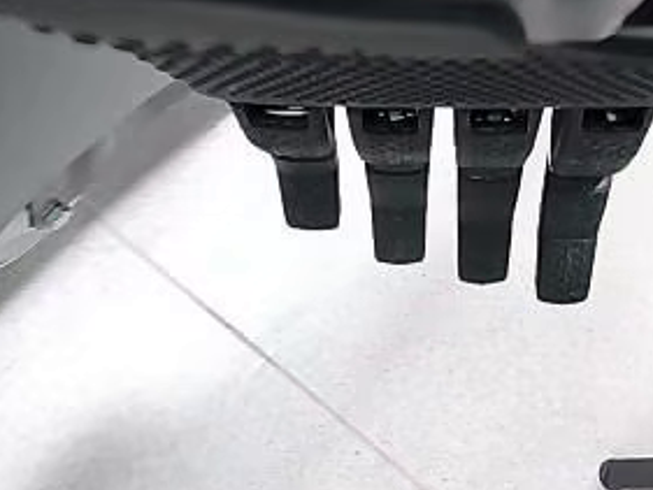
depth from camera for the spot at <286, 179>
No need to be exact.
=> Its depth is about 6 inches.
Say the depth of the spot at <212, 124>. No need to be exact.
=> It's roughly 27 inches from the lens.
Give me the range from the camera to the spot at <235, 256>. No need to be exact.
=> It's roughly 25 inches from the lens.
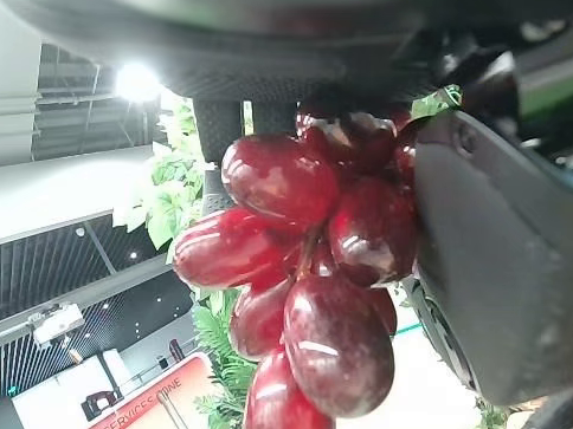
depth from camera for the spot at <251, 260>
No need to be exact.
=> Its depth is about 3 inches.
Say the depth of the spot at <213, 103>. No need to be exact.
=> It's roughly 4 inches from the lens.
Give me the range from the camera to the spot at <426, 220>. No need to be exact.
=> It's roughly 3 inches from the lens.
